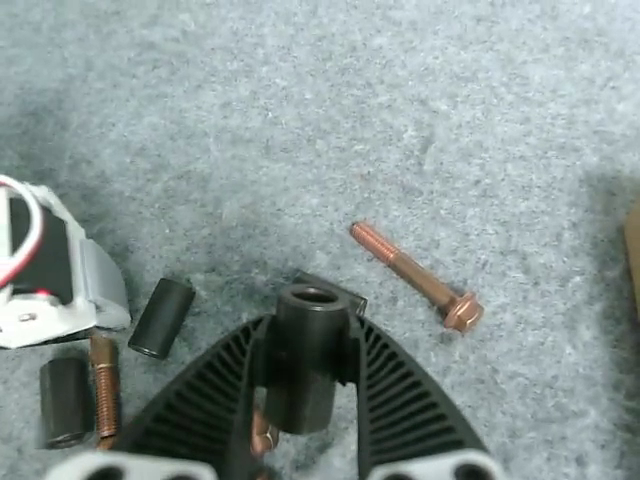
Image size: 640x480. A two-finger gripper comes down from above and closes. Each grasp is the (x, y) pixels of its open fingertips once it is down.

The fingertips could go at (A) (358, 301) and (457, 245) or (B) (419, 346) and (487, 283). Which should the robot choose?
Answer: B

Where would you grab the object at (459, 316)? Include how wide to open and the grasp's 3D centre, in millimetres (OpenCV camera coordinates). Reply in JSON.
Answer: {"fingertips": [[409, 320], [454, 266]], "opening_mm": 35, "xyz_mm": [47, 24, 209]}

